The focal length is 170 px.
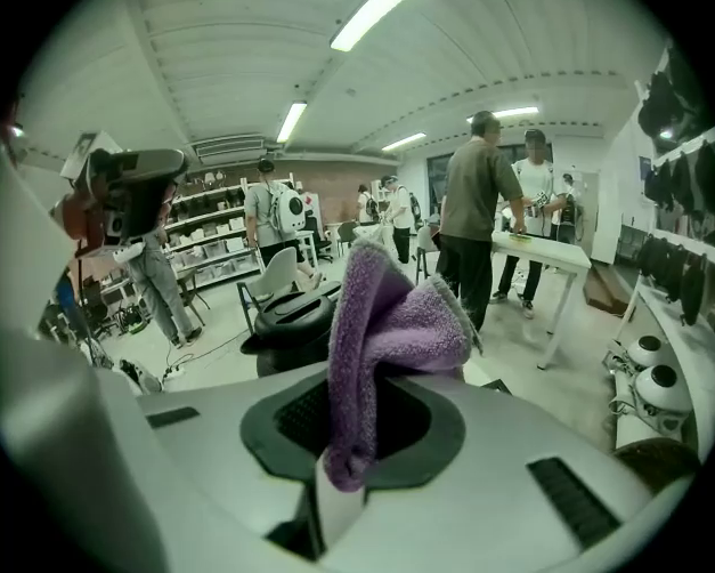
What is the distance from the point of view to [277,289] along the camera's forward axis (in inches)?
46.31

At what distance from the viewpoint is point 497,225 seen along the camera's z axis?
3080 mm

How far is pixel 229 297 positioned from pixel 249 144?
2951 millimetres

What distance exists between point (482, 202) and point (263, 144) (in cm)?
412.1

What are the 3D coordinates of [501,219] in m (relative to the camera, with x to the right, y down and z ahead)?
(3.240, -1.478, 3.031)

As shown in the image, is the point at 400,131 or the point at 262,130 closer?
the point at 262,130

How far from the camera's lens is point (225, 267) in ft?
9.805

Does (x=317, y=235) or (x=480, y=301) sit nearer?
(x=480, y=301)

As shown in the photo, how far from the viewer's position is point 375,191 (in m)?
4.701

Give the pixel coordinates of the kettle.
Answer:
(293, 325)

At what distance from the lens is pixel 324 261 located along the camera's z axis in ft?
12.177

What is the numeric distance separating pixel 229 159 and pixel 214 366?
12.965 feet

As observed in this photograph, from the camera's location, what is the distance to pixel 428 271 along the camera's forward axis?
145.5cm

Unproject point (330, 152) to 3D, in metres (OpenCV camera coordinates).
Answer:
(-0.725, -3.482, 3.742)

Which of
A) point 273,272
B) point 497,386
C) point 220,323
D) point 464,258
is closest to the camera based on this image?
point 497,386

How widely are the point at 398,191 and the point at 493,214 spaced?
78.04 inches

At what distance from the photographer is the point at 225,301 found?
2.287 meters

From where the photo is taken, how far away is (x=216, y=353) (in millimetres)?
1325

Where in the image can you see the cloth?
[388,323]
